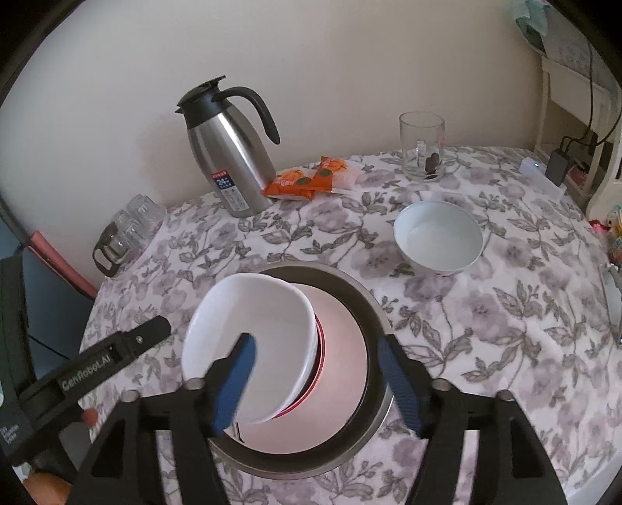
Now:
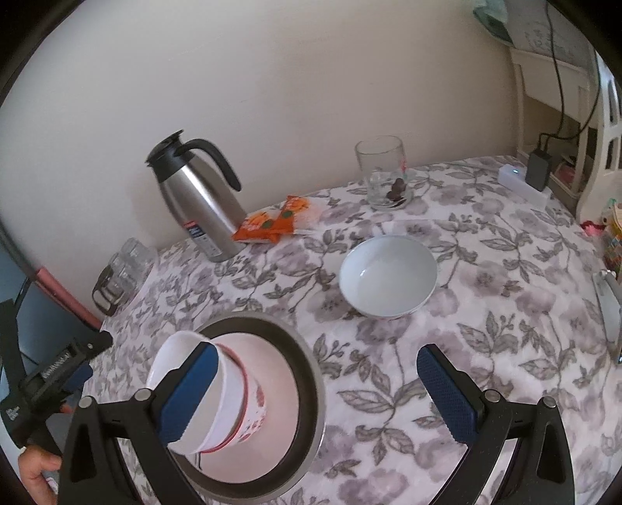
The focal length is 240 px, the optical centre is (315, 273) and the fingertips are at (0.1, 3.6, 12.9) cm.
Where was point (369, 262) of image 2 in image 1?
[418, 222]
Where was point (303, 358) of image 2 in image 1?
[369, 308]
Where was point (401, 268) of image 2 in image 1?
[449, 231]
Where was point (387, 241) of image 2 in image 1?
[434, 205]
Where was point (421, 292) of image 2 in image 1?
[468, 254]
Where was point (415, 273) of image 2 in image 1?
[462, 237]
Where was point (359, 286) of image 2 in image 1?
[410, 243]
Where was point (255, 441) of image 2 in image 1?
[313, 403]
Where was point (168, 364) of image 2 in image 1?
[214, 319]
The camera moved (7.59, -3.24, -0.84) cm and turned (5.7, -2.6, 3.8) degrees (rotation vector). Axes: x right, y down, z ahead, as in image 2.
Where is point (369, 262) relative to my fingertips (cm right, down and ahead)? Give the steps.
In image 1: (418, 222)
Lens distortion: too large to triangulate
Estimated depth ≈ 30.2 cm
Right of the camera ≈ 6.9 cm
Down from the camera ≈ -1.5 cm
Offset = (right, down, depth) - fingertips = (6.9, -1.5, 30.2) - (0.1, 3.6, 12.9) = (6.8, -5.1, 17.3) cm
Between the fingers? no
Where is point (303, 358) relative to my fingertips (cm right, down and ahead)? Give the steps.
In image 1: (369, 308)
Lens distortion: small
Corrected for the turn = (369, 308) rotated by (-5.7, 2.6, -3.8) degrees = (385, 329)
Parallax in x = 385 - 303 = 82 px
Pixels from centre = 385 - 315 = 70 px
Depth = (focal length * move right - pixels from centre * move ahead) / parallax = (240 * 7.59 - 70 * (-0.84)) / 82 = (1821.6 - (-58.8)) / 82 = 1880.4 / 82 = 22.9 cm
Right of the camera ≈ -1.2 cm
Down from the camera ≈ 8.5 cm
Offset = (right, down, depth) - fingertips = (-1.2, 8.5, 22.9) - (0.1, 3.6, 12.9) = (-1.3, 4.9, 10.0) cm
Between the fingers? no
